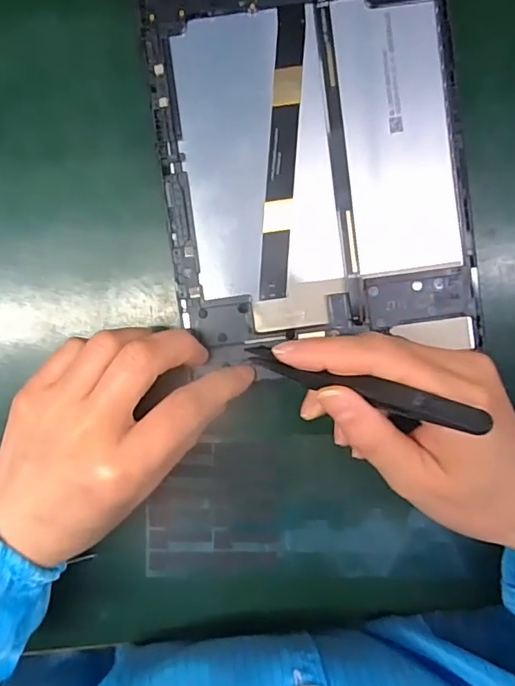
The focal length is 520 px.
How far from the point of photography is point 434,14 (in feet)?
0.84

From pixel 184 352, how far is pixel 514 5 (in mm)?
263

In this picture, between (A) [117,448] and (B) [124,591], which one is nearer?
(A) [117,448]

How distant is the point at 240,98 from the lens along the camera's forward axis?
0.835 feet

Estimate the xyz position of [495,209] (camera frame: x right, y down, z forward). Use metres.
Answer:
(0.132, -0.075, 0.290)

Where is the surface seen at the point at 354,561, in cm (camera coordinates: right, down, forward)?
(5.7, 12.8, 30.8)

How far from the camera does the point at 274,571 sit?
0.997 ft

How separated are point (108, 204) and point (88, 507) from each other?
16.0cm

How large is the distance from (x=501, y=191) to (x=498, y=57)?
0.235 ft

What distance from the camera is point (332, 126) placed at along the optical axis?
255 millimetres

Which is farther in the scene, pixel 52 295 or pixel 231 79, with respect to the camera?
pixel 52 295

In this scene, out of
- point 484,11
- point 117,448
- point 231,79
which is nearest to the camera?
point 117,448

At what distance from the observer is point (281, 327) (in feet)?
0.87

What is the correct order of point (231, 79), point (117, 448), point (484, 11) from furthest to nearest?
point (484, 11) > point (231, 79) > point (117, 448)

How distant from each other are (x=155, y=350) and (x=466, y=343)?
0.16m

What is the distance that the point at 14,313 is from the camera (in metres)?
0.28

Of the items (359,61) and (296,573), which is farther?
(296,573)

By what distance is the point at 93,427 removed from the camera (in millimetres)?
217

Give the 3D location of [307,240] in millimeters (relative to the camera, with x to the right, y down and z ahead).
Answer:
(25, -52, 263)

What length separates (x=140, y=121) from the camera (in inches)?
10.76

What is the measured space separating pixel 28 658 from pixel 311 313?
0.28 metres

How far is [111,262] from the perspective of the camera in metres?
0.28

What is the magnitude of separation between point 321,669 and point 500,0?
0.35 metres
